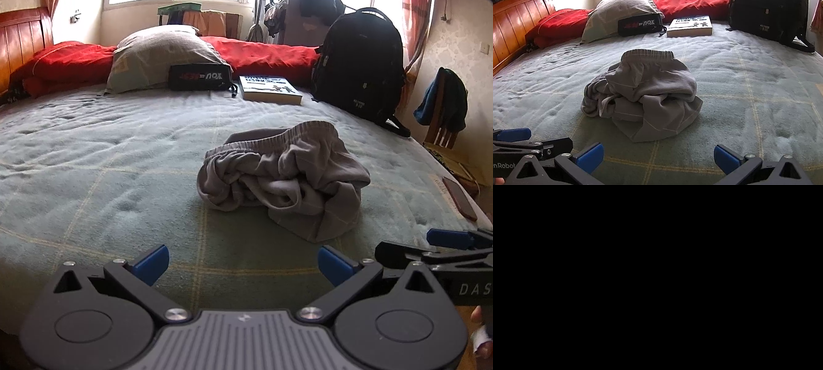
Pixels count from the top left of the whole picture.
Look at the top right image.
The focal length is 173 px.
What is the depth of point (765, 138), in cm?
22.7
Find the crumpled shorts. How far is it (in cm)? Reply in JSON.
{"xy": [642, 96], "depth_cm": 23.7}
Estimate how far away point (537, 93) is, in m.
0.425
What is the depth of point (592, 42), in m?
0.782
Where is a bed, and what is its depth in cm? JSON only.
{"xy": [757, 90], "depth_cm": 31.1}
